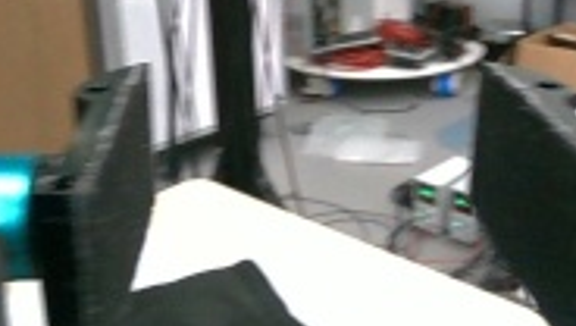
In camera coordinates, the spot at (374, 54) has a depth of 3.09 m.
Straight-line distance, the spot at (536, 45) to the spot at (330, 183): 1.03 m.
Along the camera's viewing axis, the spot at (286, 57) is 3.16 m out.
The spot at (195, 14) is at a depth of 1.85 m.
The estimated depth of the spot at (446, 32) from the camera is 3.35 m.
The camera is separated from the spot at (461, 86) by 3.17 m.
